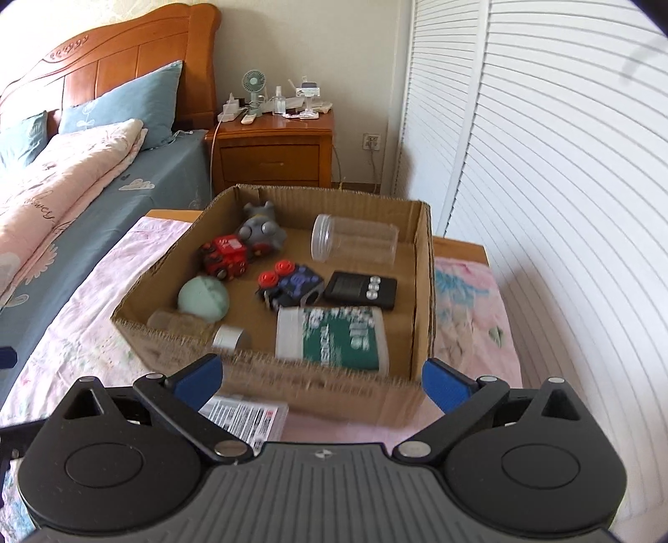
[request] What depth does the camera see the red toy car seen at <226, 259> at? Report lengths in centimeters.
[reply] 31.9 cm
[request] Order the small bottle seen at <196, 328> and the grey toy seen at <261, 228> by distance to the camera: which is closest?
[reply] the small bottle
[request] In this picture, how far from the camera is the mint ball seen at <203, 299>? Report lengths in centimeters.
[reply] 28.2 cm
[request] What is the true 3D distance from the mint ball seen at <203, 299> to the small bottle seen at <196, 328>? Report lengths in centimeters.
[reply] 4.6 cm
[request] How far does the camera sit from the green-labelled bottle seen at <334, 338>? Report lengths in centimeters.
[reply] 22.9 cm
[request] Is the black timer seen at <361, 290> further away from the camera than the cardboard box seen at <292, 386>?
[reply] yes
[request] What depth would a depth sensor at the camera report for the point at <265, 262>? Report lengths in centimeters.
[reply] 35.7 cm
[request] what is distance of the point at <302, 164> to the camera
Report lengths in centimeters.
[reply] 110.1 cm
